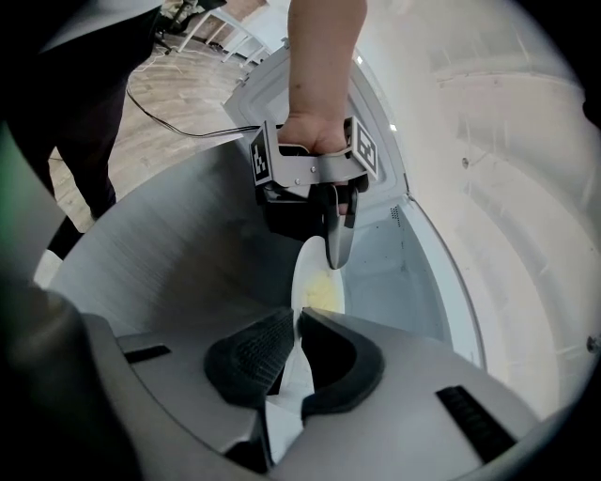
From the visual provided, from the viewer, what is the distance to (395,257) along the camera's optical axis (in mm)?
365

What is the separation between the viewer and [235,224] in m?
0.202

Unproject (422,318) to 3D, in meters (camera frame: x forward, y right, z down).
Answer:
(0.266, 0.312, 0.200)

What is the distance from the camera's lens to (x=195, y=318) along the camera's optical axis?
0.122 m

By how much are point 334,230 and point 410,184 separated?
0.687 ft

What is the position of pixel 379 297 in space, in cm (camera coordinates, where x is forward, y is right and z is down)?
(38.1, 24.6, 17.7)

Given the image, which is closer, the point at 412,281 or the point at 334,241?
the point at 334,241

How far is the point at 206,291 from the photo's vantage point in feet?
0.465

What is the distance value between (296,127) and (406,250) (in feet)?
1.234

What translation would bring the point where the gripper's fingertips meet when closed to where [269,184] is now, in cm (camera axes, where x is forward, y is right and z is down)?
(2.4, -2.1, -10.5)

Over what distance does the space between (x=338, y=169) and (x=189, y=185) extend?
18.7 cm

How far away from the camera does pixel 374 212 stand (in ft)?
0.927

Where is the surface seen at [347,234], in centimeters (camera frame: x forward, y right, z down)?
(16.8, 6.0, -0.6)

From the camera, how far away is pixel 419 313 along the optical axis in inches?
11.01

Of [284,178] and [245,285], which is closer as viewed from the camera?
[284,178]

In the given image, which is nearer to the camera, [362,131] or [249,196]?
[362,131]

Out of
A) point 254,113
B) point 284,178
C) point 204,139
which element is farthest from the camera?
point 254,113

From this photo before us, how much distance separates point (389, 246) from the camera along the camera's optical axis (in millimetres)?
344

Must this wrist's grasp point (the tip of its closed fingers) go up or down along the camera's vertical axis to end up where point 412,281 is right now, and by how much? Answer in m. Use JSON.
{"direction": "down", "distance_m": 0.068}

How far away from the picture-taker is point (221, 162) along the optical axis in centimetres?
20.5

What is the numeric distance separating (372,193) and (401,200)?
0.063 meters

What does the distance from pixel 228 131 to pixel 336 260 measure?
12.19 inches

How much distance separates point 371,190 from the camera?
258 millimetres

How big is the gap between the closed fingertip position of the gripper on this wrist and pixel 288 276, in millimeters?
159

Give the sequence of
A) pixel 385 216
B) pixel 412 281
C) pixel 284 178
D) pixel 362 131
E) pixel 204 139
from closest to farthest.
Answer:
pixel 284 178
pixel 362 131
pixel 204 139
pixel 385 216
pixel 412 281

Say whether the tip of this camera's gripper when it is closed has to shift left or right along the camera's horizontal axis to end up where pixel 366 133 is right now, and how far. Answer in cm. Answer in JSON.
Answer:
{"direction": "right", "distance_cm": 9.6}
